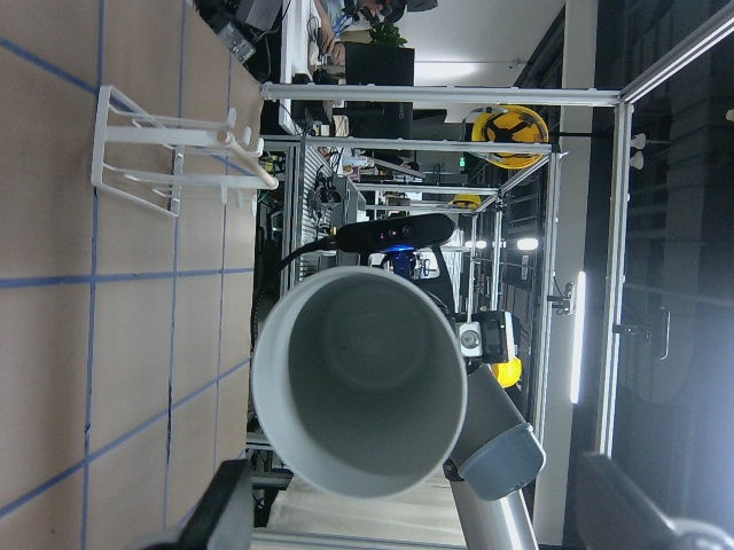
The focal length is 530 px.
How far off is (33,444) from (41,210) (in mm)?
257

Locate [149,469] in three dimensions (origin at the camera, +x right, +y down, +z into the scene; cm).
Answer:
(-35.8, 31.3, 86.4)

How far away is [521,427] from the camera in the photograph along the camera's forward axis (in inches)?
17.29

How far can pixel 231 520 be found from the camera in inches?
4.91

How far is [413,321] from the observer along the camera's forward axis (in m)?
0.235

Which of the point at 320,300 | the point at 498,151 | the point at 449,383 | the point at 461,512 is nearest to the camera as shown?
the point at 449,383

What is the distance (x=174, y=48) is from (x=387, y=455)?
0.873m

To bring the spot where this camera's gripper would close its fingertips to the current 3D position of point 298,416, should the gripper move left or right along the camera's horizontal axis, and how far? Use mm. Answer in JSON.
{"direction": "left", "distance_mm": 39}

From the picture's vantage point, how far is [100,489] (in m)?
0.721

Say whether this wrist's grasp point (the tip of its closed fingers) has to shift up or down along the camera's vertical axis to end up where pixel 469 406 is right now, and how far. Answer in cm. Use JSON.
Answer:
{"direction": "down", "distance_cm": 5.0}

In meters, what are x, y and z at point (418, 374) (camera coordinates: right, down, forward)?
(0.021, 0.042, 0.232)

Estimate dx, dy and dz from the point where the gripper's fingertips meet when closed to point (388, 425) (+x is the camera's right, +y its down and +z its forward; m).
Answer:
(-0.005, 0.003, 0.056)

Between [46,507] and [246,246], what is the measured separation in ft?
2.568

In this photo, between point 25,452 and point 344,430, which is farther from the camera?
point 25,452

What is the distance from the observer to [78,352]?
2.155ft

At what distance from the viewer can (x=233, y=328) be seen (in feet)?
4.078

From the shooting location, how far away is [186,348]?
0.985 metres

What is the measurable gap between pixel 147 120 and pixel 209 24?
1.590 feet

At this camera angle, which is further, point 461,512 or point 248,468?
point 461,512

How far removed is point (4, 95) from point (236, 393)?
91.0cm

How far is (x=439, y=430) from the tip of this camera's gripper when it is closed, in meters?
0.031

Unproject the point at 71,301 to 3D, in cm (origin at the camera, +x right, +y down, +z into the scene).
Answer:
(-35.9, 3.0, 63.8)

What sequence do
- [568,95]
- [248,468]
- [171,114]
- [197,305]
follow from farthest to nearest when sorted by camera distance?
1. [568,95]
2. [197,305]
3. [171,114]
4. [248,468]

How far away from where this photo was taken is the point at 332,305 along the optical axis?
0.235m

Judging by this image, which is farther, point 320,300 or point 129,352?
point 129,352

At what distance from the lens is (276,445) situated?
0.170 metres

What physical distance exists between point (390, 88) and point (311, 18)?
1.120 m
